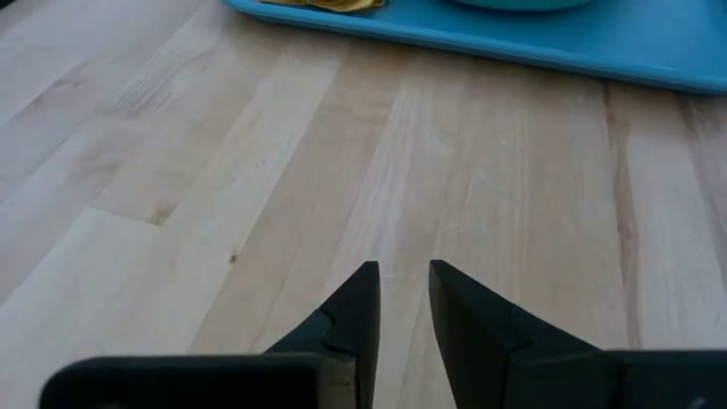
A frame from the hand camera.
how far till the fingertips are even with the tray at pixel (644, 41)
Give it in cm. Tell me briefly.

22.0 cm in the pointing direction.

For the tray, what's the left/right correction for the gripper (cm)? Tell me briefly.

20.9 cm to the right, more or less.

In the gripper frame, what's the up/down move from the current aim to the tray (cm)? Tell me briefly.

About 8.2 cm up.

